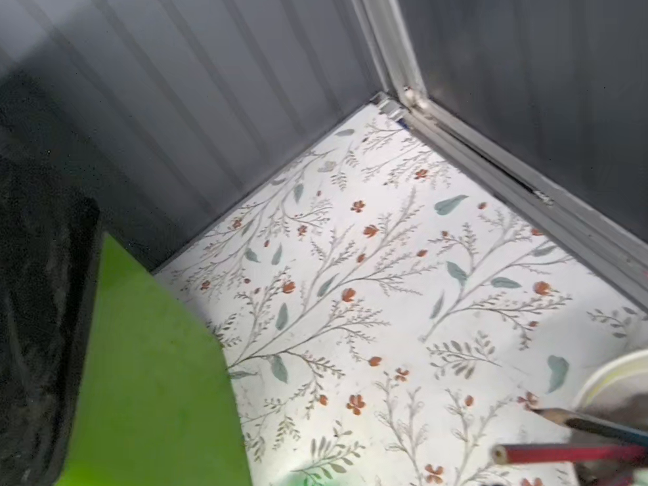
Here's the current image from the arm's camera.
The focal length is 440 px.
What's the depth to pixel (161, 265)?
about 64.8 cm
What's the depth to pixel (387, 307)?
about 43.0 cm
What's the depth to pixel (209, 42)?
about 50.7 cm
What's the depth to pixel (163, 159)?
about 56.1 cm
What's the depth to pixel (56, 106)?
about 47.0 cm
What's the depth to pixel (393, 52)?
about 59.0 cm
